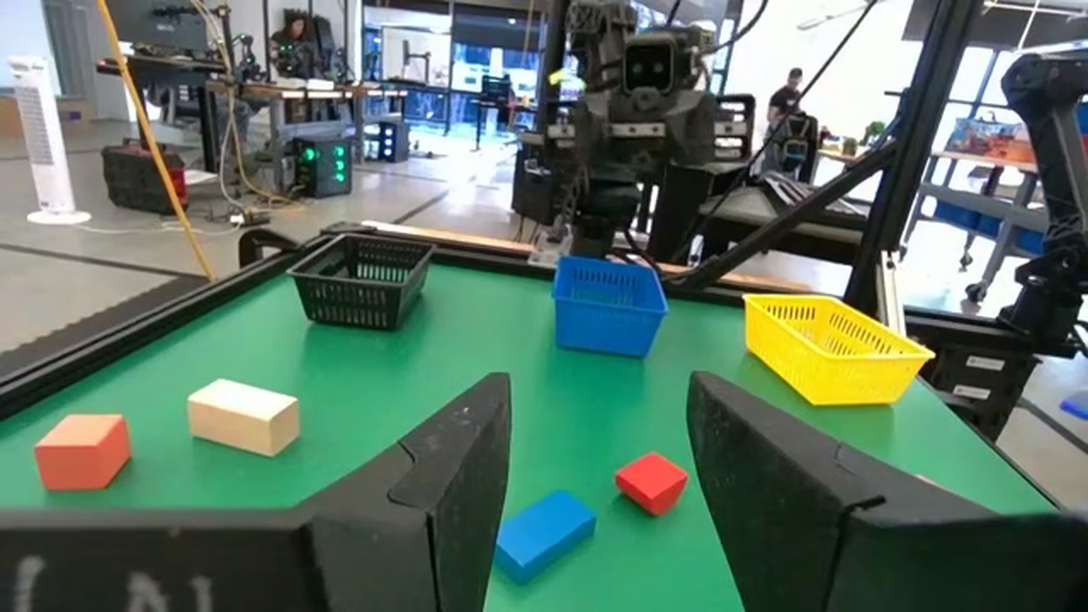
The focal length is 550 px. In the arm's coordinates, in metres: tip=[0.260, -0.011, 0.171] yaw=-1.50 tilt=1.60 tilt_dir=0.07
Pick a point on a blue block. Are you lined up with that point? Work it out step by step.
Blue block: at (544, 527)
Where the gripper would land if lowered straight down: below the picture
Error right in the picture ≈ 0.006 m
Error up in the picture ≈ 0.155 m
Picture right, in the arm's axes = (cos(yaw), sin(yaw)) = (cos(-1.50), sin(-1.50)) = (0.071, -0.997)
Picture up, in the arm's axes = (-sin(yaw), cos(yaw)) = (0.997, 0.071)
Move = error right × picture right + error up × picture up = 0.006 × (0.071, -0.997) + 0.155 × (0.997, 0.071) = (0.155, 0.005) m
New position = tip + move = (0.260, -0.011) + (0.155, 0.005) = (0.415, -0.006) m
Distance to move = √(0.155² + 0.005²) = 0.155 m
Lined up (within 0.02 m)? 0.155 ≥ 0.02, so no
